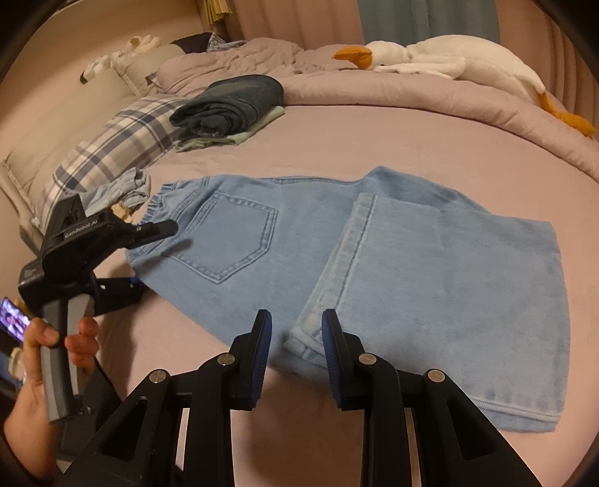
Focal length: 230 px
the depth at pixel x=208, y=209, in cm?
23.8 cm.
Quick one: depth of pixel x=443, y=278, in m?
0.151 m.
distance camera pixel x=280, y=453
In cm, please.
10.8 cm.
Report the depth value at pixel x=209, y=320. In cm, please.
17.4 cm.
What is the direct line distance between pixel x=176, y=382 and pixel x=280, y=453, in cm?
9.6 cm.
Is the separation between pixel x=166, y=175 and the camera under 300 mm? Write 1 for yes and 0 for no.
0
